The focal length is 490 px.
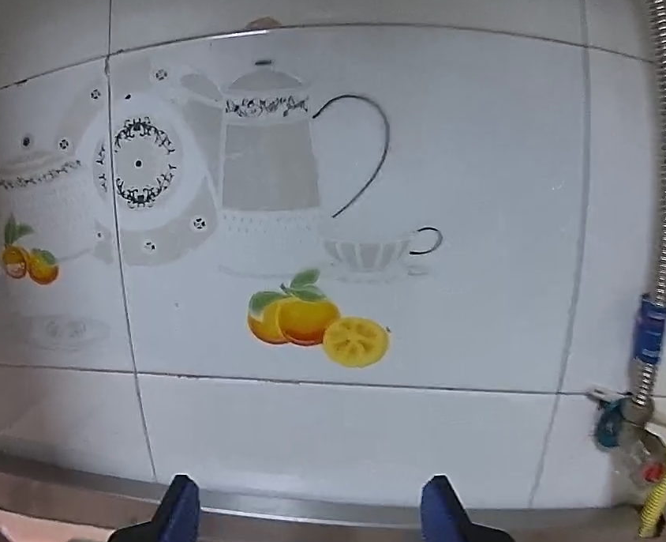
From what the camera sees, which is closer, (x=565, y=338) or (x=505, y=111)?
(x=505, y=111)

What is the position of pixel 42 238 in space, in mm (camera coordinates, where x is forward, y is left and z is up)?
(342, 232, 36)

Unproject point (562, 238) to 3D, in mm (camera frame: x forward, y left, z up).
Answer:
(302, -153, 27)

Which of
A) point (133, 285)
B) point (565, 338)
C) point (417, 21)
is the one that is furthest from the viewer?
point (133, 285)

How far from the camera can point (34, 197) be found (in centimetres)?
33.5

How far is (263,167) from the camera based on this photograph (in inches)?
12.40

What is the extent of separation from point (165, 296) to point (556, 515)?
363 millimetres

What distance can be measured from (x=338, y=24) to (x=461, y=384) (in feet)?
0.853

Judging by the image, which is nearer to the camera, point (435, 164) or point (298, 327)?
point (435, 164)

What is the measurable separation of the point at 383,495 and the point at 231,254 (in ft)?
0.734

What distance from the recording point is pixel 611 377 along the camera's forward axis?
12.49 inches

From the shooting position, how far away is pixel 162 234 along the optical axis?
332mm

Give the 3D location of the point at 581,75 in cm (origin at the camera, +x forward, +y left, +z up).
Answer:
(27.7, -16.4, 13.7)

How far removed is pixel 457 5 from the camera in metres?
0.278

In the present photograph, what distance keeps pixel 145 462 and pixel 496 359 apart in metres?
0.306

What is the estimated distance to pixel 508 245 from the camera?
1.011ft

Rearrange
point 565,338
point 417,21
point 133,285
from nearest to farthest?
1. point 417,21
2. point 565,338
3. point 133,285

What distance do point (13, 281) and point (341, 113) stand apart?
30.0 cm

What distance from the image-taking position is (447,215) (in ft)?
1.014

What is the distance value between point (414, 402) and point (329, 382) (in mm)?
64

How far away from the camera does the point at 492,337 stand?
32.3cm

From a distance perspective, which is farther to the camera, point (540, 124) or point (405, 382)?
point (405, 382)

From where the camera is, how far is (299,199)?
31.7 cm
